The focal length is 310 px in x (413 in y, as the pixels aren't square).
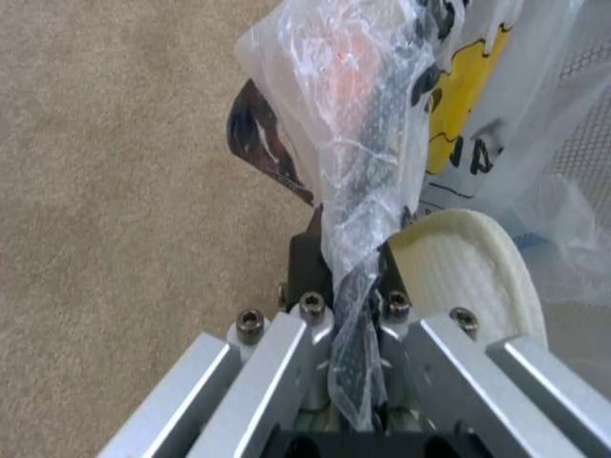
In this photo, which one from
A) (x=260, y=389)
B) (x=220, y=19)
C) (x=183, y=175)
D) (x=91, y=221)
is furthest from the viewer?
(x=220, y=19)

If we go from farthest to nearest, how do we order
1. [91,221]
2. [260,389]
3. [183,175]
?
[183,175], [91,221], [260,389]

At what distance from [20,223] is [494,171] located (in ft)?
1.454

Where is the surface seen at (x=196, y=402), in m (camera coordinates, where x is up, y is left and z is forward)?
(-0.030, 0.025, 0.071)

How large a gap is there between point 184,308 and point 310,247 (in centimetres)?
27.5

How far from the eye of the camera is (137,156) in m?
0.388

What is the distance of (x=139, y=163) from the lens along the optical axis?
1.267 feet

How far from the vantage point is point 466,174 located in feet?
0.596

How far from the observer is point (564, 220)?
18.9 cm

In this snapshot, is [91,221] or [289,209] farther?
[289,209]

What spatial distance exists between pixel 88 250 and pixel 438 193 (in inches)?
14.11

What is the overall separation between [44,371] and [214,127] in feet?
0.919

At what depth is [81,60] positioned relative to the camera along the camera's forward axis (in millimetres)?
403

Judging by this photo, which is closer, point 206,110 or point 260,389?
point 260,389

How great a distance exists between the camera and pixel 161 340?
0.337m

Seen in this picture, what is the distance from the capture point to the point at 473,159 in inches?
6.87

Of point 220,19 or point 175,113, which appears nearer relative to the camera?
point 175,113

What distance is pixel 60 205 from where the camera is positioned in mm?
346

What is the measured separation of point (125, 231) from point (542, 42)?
0.388m

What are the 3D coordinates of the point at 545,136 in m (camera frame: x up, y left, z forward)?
(0.037, -0.128, 0.164)

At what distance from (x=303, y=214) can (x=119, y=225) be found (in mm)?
226

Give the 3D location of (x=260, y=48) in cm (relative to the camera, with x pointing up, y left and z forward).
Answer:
(4.9, 1.6, 11.2)

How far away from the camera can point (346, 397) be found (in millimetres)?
95
